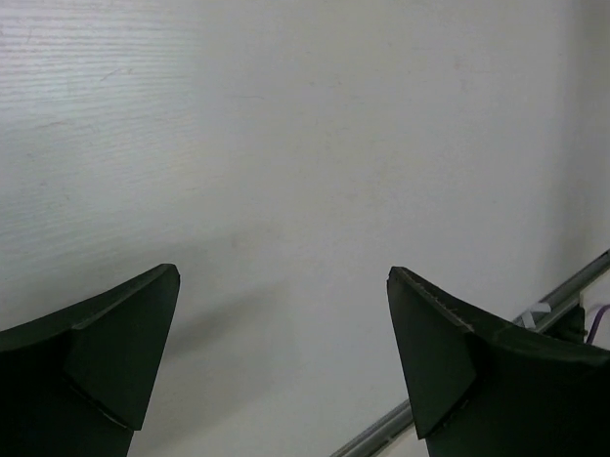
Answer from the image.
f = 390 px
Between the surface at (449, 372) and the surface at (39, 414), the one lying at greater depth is the surface at (449, 372).
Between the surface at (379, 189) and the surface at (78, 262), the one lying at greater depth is the surface at (379, 189).
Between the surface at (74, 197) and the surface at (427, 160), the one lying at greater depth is the surface at (427, 160).
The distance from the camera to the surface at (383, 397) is 347 mm.
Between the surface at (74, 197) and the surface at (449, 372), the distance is 183 mm.
